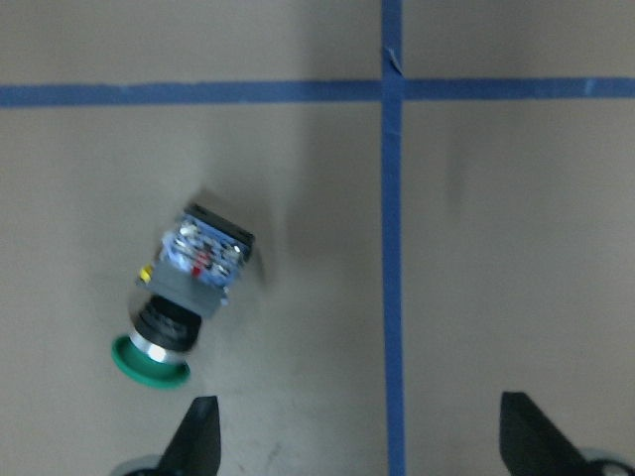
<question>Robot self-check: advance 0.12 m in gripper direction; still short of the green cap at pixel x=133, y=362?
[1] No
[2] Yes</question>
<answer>1</answer>
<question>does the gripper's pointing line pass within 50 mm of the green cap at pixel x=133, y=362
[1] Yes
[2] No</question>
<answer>2</answer>
